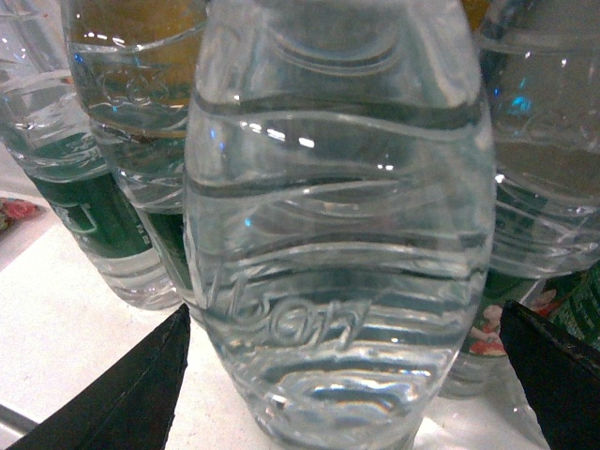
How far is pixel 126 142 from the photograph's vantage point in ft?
0.459

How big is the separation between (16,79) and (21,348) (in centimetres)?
18.6

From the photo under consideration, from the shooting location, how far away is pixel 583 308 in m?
0.126

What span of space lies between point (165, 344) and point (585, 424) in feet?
0.286

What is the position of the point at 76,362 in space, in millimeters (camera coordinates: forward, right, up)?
(237, -146, -81)

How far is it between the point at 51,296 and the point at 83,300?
27mm

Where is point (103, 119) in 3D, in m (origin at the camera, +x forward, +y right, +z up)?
(0.139, -0.075, 0.043)

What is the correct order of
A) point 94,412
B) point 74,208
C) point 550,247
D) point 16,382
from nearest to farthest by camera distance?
1. point 94,412
2. point 550,247
3. point 74,208
4. point 16,382

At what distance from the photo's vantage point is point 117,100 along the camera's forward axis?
13.2 centimetres

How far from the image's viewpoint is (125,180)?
14.9 cm

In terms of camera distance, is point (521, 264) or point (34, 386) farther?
point (34, 386)

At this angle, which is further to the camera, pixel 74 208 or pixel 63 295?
pixel 63 295

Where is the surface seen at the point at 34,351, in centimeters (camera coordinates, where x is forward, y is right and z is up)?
(24.4, -17.8, -7.7)

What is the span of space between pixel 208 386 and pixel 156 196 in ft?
0.413

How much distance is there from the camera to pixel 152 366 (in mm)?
77

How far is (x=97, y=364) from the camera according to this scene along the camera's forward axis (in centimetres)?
23.5

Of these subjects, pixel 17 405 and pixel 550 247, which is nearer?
pixel 550 247

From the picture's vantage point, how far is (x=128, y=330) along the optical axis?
249 mm

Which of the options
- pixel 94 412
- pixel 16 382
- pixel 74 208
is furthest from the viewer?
pixel 16 382

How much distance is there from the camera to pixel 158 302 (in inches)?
9.84

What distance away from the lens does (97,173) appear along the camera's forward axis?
0.558 feet

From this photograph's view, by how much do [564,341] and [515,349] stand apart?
1.6 cm

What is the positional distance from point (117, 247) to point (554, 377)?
198 millimetres
